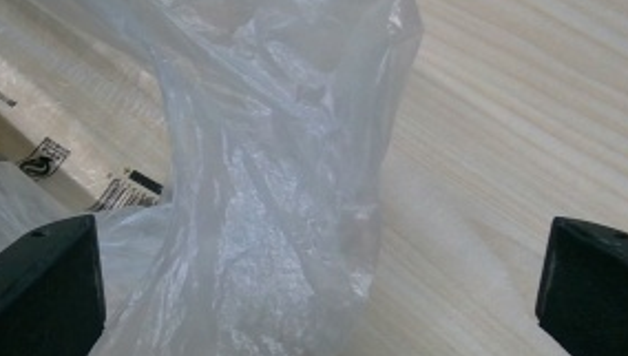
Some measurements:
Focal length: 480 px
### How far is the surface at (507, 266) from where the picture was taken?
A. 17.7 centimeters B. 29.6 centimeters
A.

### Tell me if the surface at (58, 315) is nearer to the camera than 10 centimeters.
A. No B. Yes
B.

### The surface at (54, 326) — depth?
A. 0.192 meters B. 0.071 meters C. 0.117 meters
B.

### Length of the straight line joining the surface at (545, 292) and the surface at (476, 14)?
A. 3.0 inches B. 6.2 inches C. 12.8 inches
B.

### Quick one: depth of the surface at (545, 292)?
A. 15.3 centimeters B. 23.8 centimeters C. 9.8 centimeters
C.

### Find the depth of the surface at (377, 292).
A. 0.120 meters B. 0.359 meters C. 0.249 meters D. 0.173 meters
D.

